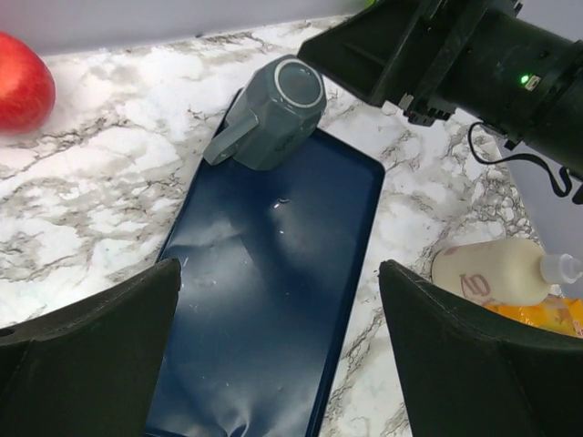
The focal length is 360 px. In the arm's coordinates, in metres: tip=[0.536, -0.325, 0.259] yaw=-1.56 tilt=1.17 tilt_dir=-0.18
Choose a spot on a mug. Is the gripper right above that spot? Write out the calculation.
Mug: pixel (276, 111)
Where the gripper would land: (191, 295)
Offset right in the picture: about 0.044 m
Offset up in the picture: about 0.152 m
Picture right, in the arm's axes = (cos(yaw), sin(yaw)) = (cos(-1.56), sin(-1.56)) = (0.011, -1.000)
Picture up, in the arm's axes = (-sin(yaw), cos(yaw)) = (1.000, 0.011)
Move = offset right * picture right + offset up * picture up = 0.044 * (0.011, -1.000) + 0.152 * (1.000, 0.011) = (0.152, -0.042) m
Target = tip + move = (0.536, -0.325) + (0.152, -0.042) = (0.688, -0.367) m
Distance to move = sqrt(0.152^2 + (-0.042)^2) = 0.158 m
Lined up (within 0.02 m)? 0.158 >= 0.02, so no
